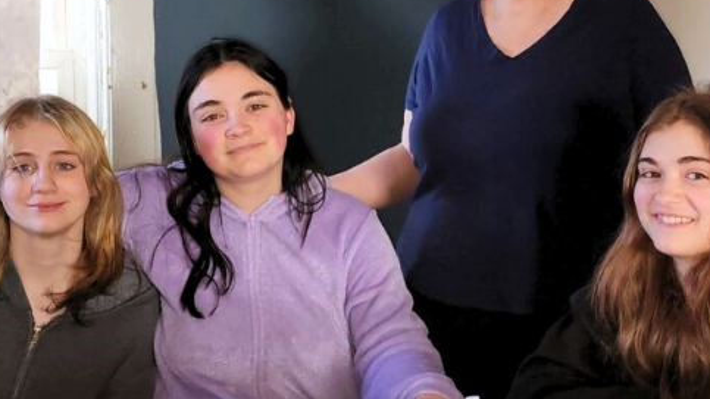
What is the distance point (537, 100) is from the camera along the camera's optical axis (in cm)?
164

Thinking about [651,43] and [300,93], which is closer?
[651,43]

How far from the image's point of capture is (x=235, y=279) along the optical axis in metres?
1.37

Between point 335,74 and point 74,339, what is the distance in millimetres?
1399

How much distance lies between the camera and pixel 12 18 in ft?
7.77

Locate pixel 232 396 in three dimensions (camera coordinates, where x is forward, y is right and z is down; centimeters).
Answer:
(134, -16, 25)

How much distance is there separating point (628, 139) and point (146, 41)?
1257mm

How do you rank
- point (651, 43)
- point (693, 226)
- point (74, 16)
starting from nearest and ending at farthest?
point (693, 226) → point (651, 43) → point (74, 16)

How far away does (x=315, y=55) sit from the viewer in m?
2.60

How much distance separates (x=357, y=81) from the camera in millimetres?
2654

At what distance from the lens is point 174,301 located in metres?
1.38

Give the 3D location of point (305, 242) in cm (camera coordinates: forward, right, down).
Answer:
(141, -7, 6)

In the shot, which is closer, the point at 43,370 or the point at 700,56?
the point at 43,370

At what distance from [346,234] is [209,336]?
0.23 m

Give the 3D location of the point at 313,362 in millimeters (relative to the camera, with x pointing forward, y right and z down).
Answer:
(1363, -53, 216)

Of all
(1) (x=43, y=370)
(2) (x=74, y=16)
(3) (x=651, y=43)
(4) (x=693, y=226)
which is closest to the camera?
(4) (x=693, y=226)

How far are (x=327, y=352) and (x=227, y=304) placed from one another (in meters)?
0.15

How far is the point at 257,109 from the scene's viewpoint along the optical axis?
1.39m

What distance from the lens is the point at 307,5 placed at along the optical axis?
8.43ft

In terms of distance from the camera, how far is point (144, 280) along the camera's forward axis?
139cm

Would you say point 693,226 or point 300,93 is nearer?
point 693,226

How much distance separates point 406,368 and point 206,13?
4.70ft

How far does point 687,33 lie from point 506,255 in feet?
4.60
